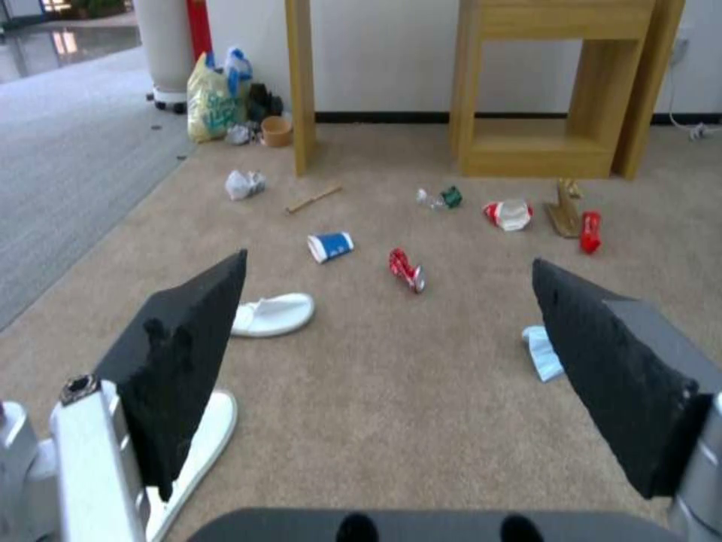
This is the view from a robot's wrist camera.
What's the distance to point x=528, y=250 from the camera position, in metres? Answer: Close to 1.070 metres.
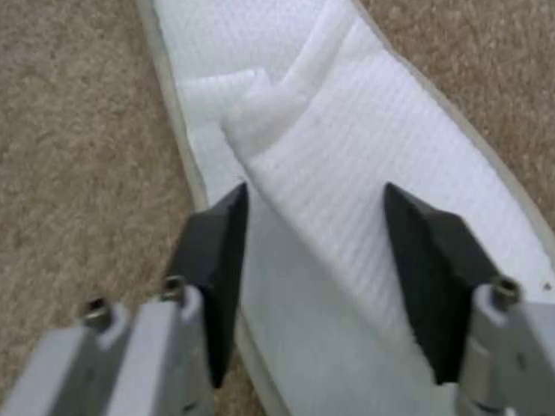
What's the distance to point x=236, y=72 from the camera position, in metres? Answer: Close to 0.157 metres.
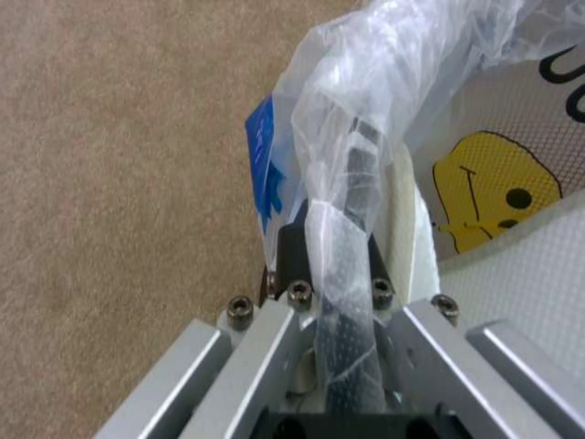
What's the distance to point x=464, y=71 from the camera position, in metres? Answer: Close to 0.161 metres.
